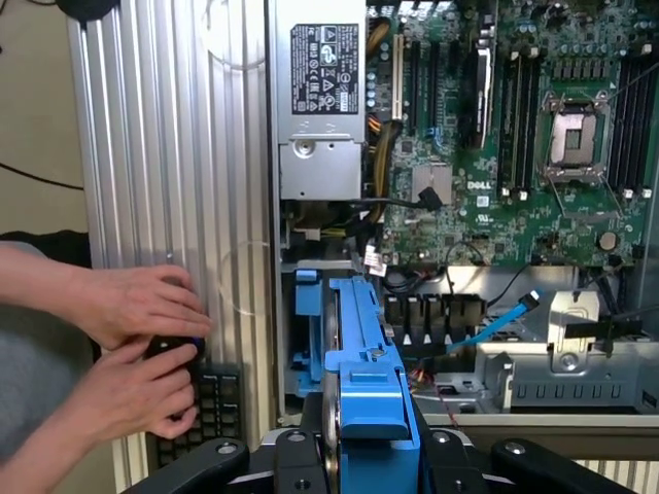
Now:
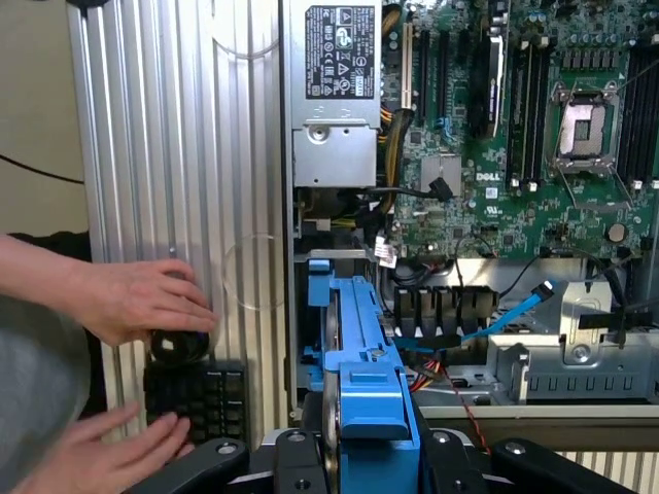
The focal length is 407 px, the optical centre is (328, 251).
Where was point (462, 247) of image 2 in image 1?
[454, 255]
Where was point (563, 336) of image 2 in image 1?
[551, 344]
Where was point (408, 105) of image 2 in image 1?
[399, 115]
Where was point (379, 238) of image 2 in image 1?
[369, 246]
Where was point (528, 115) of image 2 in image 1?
[519, 125]
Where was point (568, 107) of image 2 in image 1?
[559, 116]
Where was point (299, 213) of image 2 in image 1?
[287, 224]
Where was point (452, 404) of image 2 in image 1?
[437, 412]
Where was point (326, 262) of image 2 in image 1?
[313, 273]
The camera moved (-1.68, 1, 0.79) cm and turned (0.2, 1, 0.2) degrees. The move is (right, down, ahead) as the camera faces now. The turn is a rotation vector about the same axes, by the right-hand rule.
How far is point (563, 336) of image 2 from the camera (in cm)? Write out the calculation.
In image 1: (551, 344)
Lens distortion: small
Corrected for the turn = (551, 344) rotated by (-0.2, -1, -0.2) degrees = (542, 344)
Disparity in x = 542 - 563 = -21 px
Pixels from centre = 542 - 328 = 214 px
Depth = (focal length * move right - pixels from centre * move ahead) / disparity = (407 * (-1.68) - 214 * 0.79) / (-21) = (-683.76 - 169.06) / (-21) = -852.82 / (-21) = 40.6 cm
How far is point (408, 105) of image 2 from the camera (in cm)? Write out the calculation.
In image 1: (399, 115)
Lens distortion: small
Corrected for the turn = (399, 115) rotated by (-0.2, -1, -0.2) degrees = (391, 117)
Disparity in x = 391 - 408 = -17 px
Pixels from centre = 391 - 328 = 63 px
Depth = (focal length * move right - pixels from centre * move ahead) / disparity = (407 * (-1.68) - 63 * 0.79) / (-17) = (-683.76 - 49.77) / (-17) = -733.53 / (-17) = 43.1 cm
